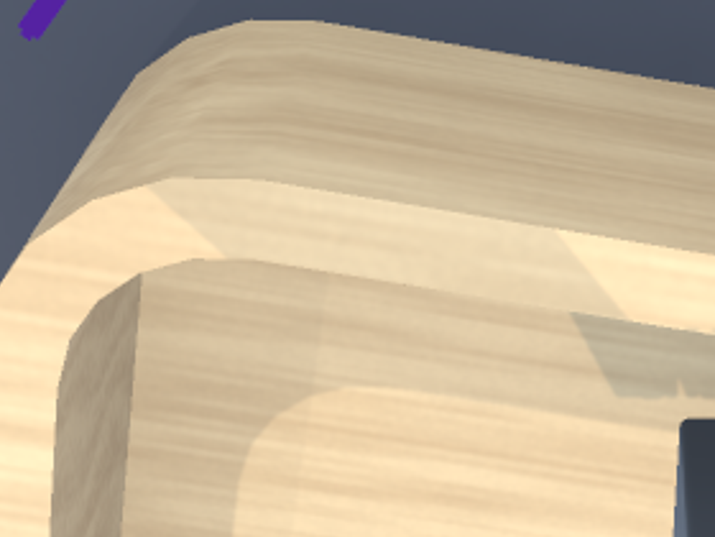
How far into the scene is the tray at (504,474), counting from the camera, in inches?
4.8 in
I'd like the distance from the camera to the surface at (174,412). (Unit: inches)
4.9 in
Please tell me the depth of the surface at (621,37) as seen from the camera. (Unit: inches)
4.2 in
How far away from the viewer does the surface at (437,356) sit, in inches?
4.7 in
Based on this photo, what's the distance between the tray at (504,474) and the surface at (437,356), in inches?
0.5 in
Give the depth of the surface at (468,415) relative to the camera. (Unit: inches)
4.8 in
